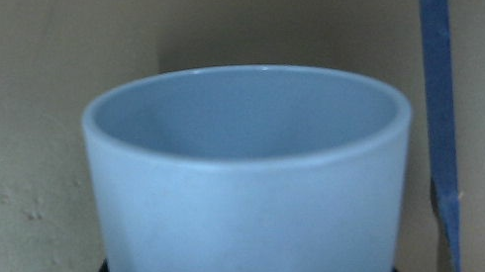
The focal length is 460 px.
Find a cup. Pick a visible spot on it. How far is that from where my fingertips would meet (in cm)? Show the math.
Where the fingertips would meet: at (240, 265), depth ≈ 16.0 cm
Cup: at (247, 181), depth ≈ 10.1 cm
Ahead = object depth - fingertip depth = 10.1 - 16.0 = -5.9 cm
Right of the fingertips ≈ -0.3 cm
Down from the fingertips ≈ -4.0 cm
Total distance = √(ahead² + right² + down²) = √((-5.9)² + (-0.3)² + (-4.0)²) = 7.1 cm
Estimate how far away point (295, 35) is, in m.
0.153
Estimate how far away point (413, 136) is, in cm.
16.3
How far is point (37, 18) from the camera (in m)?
0.145
